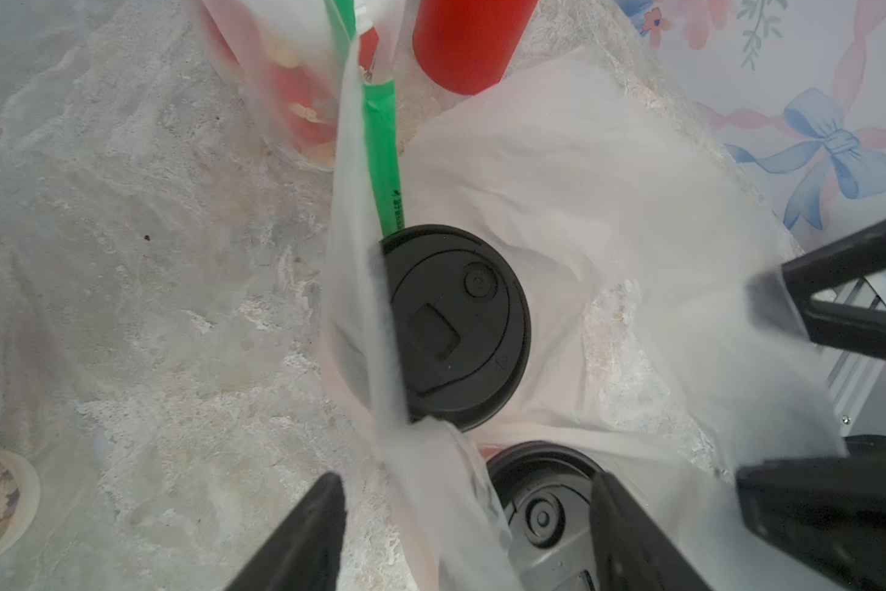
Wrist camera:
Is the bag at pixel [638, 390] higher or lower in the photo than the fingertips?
higher

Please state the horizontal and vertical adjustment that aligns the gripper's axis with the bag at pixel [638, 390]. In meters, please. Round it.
right 0.16 meters; down 0.20 meters

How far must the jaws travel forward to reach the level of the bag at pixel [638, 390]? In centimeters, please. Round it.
23 centimeters

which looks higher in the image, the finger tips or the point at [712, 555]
the finger tips

